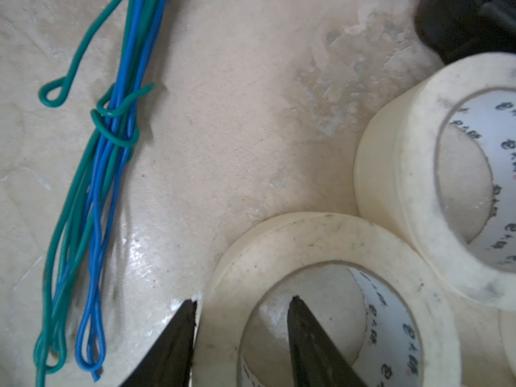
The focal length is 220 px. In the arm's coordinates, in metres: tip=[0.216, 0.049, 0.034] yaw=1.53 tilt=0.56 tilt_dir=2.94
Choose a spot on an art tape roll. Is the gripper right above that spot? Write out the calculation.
Art tape roll: at (491, 94)
Where the gripper would land: (246, 312)
Error right in the picture ≈ 0.122 m
Error up in the picture ≈ 0.095 m
Picture right, in the arm's axes = (cos(yaw), sin(yaw)) = (cos(1.53), sin(1.53)) = (0.041, 0.999)
Picture up, in the arm's axes = (-sin(yaw), cos(yaw)) = (-0.999, 0.041)
Move = error right · picture right + error up · picture up = 0.122 · (0.041, 0.999) + 0.095 · (-0.999, 0.041) = (-0.090, 0.126) m
New position = tip + move = (0.216, 0.049) + (-0.090, 0.126) = (0.126, 0.175) m
Length of the move = √((-0.090)² + 0.126²) = 0.155 m
Lined up (within 0.02 m)? 0.155 ≥ 0.02, so no
